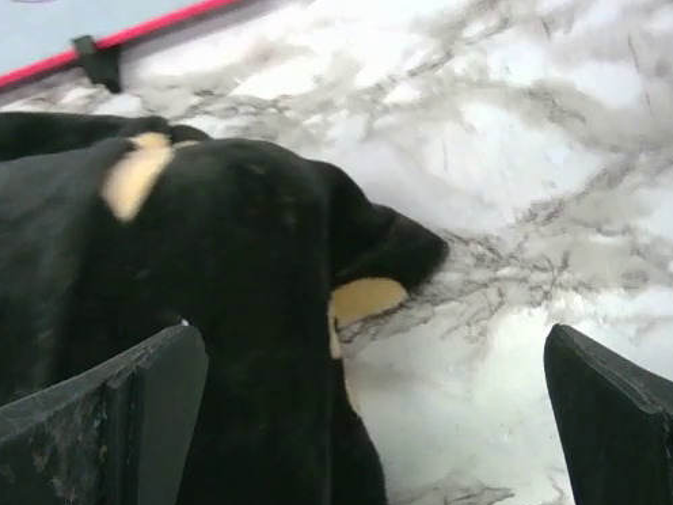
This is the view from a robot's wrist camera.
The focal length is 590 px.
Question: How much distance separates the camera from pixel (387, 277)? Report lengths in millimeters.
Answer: That's 332 millimeters.

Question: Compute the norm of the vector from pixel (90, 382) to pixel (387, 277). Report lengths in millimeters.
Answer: Close to 235 millimeters.

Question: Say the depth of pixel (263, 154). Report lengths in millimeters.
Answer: Estimated at 272 millimeters.

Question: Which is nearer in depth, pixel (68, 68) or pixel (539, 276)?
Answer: Should be pixel (539, 276).

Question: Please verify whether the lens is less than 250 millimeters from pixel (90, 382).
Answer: yes

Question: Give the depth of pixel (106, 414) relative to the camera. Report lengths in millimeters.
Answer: The depth is 104 millimeters.

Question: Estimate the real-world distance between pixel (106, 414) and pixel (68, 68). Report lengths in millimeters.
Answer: Around 420 millimeters.

